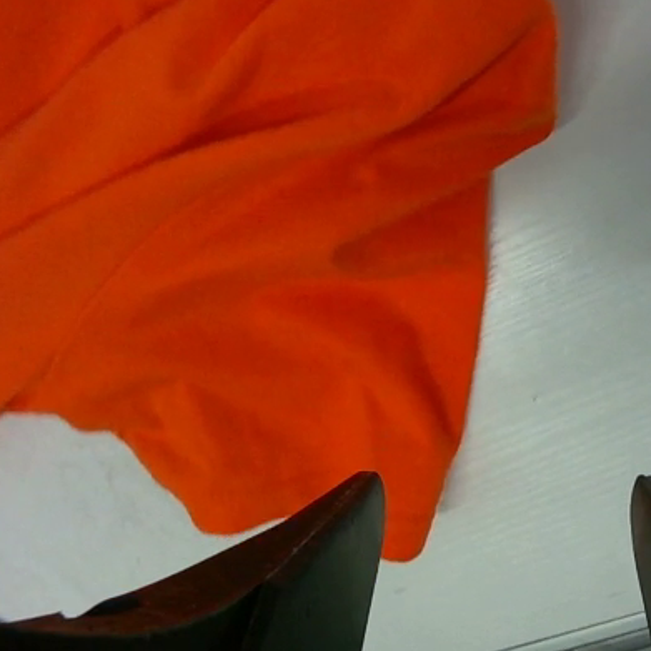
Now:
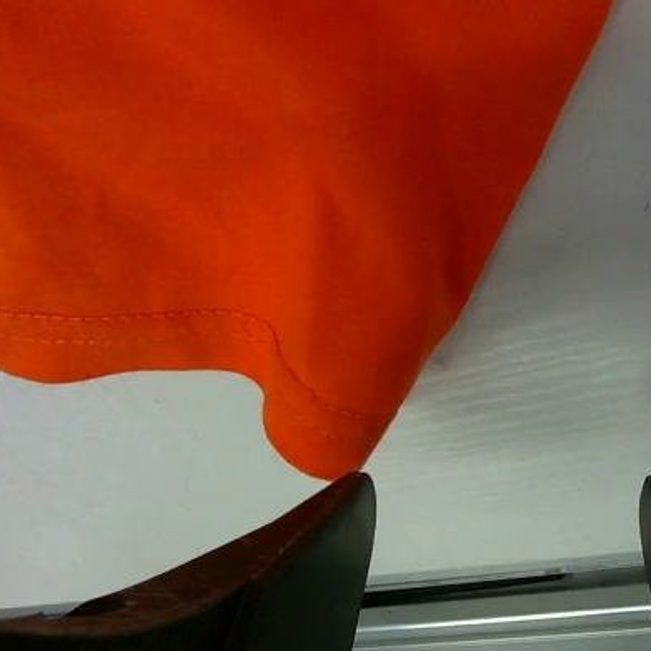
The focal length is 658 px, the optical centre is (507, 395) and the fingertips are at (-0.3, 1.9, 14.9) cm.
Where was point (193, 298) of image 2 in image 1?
[306, 467]
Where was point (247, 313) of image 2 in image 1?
[337, 471]
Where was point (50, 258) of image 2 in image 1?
[229, 461]
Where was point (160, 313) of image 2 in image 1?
[289, 479]
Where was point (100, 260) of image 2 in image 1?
[256, 456]
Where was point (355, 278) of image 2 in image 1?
[395, 441]
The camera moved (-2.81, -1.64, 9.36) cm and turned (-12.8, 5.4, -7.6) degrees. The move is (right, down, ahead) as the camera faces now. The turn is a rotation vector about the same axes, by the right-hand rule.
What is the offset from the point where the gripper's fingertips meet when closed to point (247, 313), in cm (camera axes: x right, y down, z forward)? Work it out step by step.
Same point in image 1: (337, 471)
Lens distortion: small, but the parallax is too slight for a reliable depth
Estimated depth: about 14.7 cm
Right of the camera = (x - centre x) * depth / focal length = (247 - 507) * 14.7 / 658 = -5.8 cm
Down from the camera = (y - centre y) * depth / focal length = (313 - 395) * 14.7 / 658 = -1.8 cm
From the fingertips = (right, down, depth) - fingertips = (-5.8, -1.8, 14.7) - (-0.3, 1.9, 14.9) = (-5.5, -3.7, -0.2) cm
Would the fingertips close on that exact spot? no
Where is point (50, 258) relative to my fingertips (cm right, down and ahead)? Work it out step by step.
Same point in image 1: (229, 461)
Lens distortion: small
Without the rotation = (229, 461) rotated by (12.8, -5.4, 7.6) degrees = (153, 269)
Parallax in x = 153 - 50 = 103 px
Pixels from centre = 153 - 507 = -354 px
Depth = (focal length * move right - pixels from centre * move ahead) / parallax = (658 * (-2.81) - (-354) * 9.36) / 103 = (-1848.98 - (-3313.44)) / 103 = 1464.46 / 103 = 14.2 cm
Right of the camera = (x - centre x) * depth / focal length = (50 - 507) * 14.2 / 658 = -9.9 cm
Down from the camera = (y - centre y) * depth / focal length = (258 - 395) * 14.2 / 658 = -3.0 cm
From the fingertips = (right, down, depth) - fingertips = (-9.9, -3.0, 14.2) - (-0.3, 1.9, 14.9) = (-9.6, -4.9, -0.7) cm
Would the fingertips close on that exact spot? no
